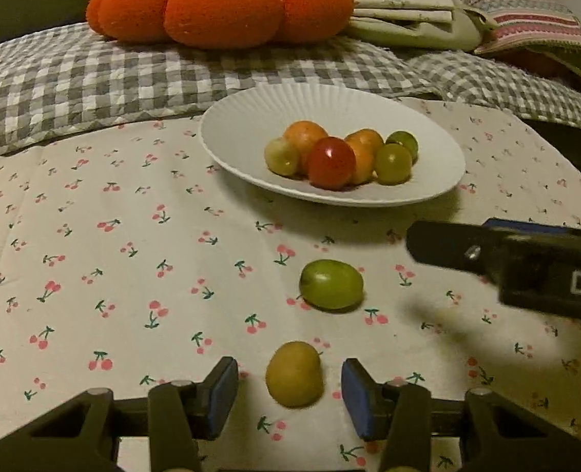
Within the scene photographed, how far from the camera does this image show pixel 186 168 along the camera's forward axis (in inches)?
12.00

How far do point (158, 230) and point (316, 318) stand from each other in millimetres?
119

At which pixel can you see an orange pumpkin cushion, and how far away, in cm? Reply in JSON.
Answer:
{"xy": [218, 3], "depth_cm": 34.2}

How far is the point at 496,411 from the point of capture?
0.078 meters

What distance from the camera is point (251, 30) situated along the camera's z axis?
14.61 inches

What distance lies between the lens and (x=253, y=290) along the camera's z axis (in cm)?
21.4

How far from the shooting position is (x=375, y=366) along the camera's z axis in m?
0.182

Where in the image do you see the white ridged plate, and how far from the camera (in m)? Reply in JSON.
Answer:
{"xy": [244, 116], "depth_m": 0.325}

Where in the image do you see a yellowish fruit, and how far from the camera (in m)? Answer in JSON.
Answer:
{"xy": [294, 380], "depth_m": 0.153}

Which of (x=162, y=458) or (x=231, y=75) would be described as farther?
(x=231, y=75)

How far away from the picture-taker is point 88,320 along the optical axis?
18.9 centimetres

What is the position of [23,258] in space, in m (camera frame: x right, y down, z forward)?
(-0.186, 0.011, 0.219)

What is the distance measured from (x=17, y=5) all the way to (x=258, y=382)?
3.123 ft

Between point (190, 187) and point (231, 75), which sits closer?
point (190, 187)

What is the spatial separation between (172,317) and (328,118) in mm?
248

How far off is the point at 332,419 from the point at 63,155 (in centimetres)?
33.4

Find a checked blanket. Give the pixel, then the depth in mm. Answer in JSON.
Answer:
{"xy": [90, 75], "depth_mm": 349}

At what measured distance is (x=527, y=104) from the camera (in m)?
0.519

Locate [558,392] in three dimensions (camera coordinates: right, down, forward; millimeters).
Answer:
(157, 86, 168)

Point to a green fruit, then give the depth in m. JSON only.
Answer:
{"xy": [331, 286], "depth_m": 0.198}

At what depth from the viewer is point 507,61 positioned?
62.0 cm

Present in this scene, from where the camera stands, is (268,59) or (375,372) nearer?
(375,372)
